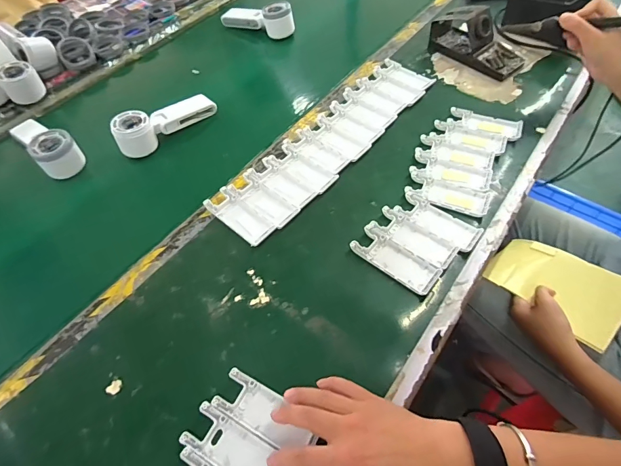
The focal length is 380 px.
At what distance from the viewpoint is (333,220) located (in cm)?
50.0

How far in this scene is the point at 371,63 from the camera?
712mm

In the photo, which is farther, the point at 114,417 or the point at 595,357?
the point at 595,357

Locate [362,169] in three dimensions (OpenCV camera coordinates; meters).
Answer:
(0.075, -0.093, 0.550)

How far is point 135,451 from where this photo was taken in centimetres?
36.7

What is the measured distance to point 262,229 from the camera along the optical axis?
1.629 ft

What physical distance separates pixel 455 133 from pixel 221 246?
1.265ft

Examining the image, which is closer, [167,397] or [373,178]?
[167,397]

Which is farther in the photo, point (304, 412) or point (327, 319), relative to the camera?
point (327, 319)

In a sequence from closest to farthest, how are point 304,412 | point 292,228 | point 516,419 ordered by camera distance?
point 304,412
point 292,228
point 516,419

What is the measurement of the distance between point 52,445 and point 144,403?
3.37 inches

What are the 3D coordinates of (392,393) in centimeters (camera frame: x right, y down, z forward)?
(8.1, 15.8, 38.3)

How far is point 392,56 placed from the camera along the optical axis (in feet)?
2.342

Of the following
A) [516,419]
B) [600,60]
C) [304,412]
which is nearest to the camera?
[304,412]

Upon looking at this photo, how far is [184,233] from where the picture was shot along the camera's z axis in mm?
514

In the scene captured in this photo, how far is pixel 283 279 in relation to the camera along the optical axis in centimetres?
46.3

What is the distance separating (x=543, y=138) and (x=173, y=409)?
2.028ft

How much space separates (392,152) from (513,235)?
1.293 ft

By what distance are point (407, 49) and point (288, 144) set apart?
343 millimetres

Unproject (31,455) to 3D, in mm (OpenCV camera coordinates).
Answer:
(-261, 208, 369)

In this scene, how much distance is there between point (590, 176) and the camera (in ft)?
5.133

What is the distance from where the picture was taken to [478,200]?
506 mm

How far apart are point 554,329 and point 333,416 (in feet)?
1.092
